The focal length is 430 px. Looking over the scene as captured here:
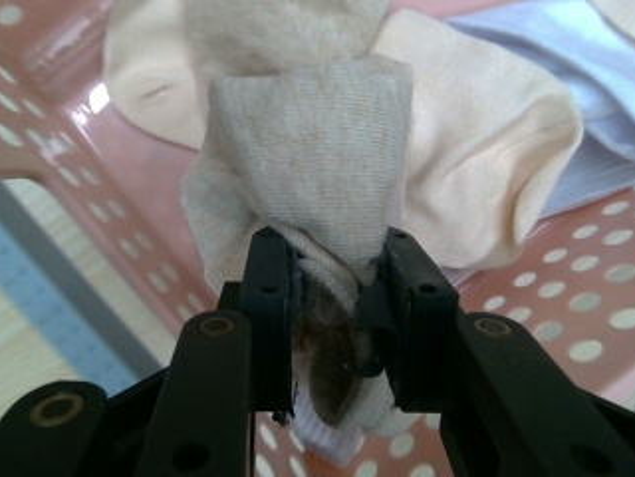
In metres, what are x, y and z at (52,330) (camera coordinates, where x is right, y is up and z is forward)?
(-0.063, -0.022, 0.098)

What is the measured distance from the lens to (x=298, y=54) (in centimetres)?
15.1

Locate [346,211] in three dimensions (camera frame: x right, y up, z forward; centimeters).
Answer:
(0.6, 0.6, 9.5)

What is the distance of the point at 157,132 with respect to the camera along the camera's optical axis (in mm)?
171

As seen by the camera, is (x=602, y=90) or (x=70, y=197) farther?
(x=602, y=90)

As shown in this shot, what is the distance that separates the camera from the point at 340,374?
0.098 meters

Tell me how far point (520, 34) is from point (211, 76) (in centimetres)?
11.5

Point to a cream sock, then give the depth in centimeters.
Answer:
[477,158], 16.6 centimeters

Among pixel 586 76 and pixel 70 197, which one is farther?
pixel 586 76

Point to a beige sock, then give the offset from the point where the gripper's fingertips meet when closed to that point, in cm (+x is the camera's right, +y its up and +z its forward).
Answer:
[308, 150], offset (-0.5, 2.7, -2.0)

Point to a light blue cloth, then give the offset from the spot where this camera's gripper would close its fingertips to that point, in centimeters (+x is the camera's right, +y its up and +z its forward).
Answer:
[634, 90], offset (10.6, 5.8, 4.0)

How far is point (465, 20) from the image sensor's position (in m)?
0.167

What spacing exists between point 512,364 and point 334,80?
0.217ft

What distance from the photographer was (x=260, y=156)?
3.75 inches

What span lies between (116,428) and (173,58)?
5.80 inches

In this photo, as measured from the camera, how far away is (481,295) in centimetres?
18.1

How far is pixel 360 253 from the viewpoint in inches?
3.82

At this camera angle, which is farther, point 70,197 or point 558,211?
point 558,211

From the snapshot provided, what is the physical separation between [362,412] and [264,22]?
12.8cm

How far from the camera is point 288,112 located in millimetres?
95
